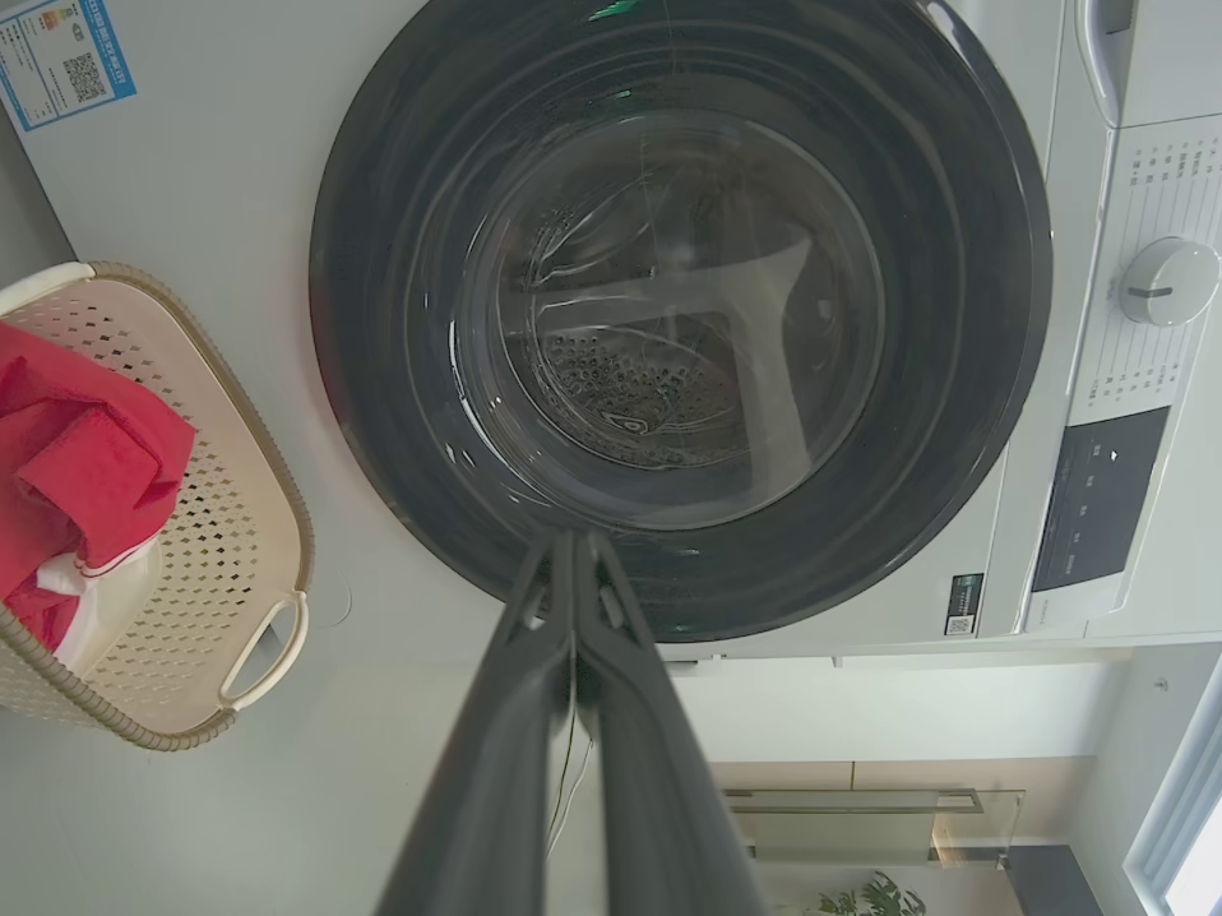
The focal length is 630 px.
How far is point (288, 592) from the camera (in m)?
0.488
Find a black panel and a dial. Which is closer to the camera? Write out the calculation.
Black panel: at (1100, 498), depth: about 42.8 cm
Dial: at (1167, 280), depth: about 35.3 cm
Compare the depths: 35.3 < 42.8
Answer: dial
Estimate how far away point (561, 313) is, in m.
0.460
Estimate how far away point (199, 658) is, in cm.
44.9
